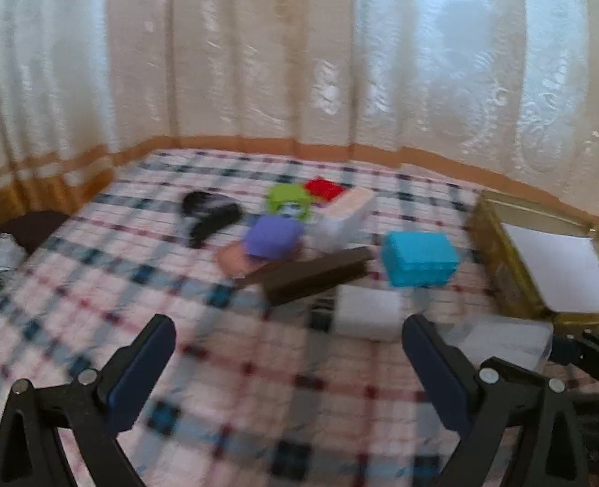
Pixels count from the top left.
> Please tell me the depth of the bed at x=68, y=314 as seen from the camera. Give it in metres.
I'd say 0.184 metres.
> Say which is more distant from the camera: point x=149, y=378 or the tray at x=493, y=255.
The tray at x=493, y=255, by depth.
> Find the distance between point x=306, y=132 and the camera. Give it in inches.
16.4 inches.
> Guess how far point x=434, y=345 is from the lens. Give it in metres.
0.082 metres.
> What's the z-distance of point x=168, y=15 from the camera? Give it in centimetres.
Maybe 30.2 centimetres.
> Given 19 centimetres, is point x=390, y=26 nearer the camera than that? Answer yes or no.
no
